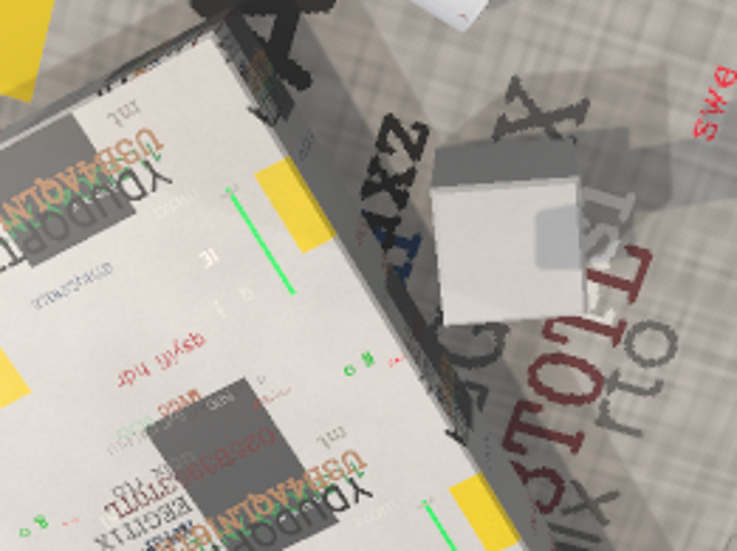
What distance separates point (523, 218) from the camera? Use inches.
10.1 inches.

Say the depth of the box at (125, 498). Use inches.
11.1 inches.

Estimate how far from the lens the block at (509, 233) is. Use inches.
10.1 inches.

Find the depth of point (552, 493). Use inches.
12.0 inches.

